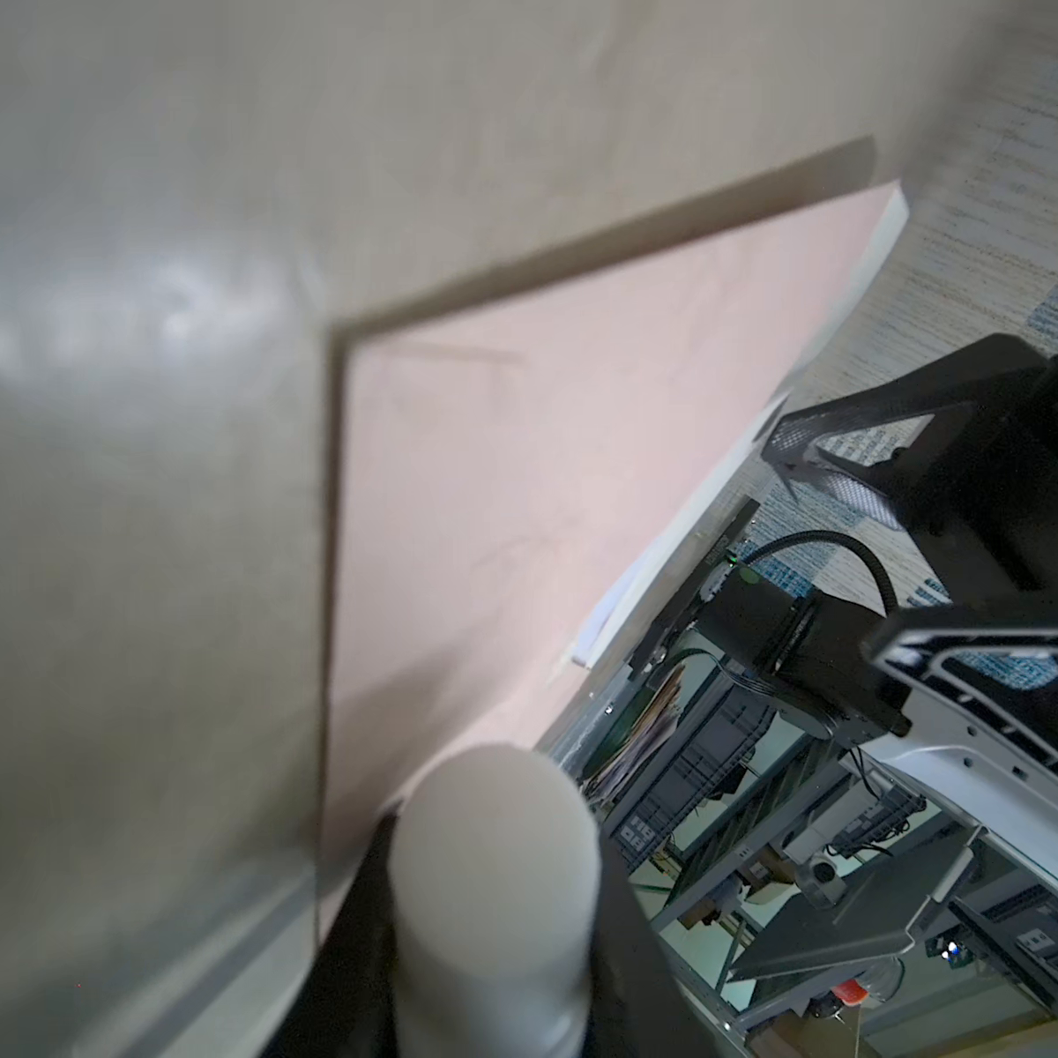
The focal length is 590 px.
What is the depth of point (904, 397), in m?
0.176
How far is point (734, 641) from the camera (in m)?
0.419
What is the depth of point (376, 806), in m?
0.089
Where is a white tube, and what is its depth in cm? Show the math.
Location: (493, 846)
Endpoints: (395, 901), (595, 901)
Apparent size = 595 - 395 = 200 px
Real size ≈ 2.1 cm
Depth = focal length · real size / apparent size = 590 · 2.1 / 200 = 6.2 cm
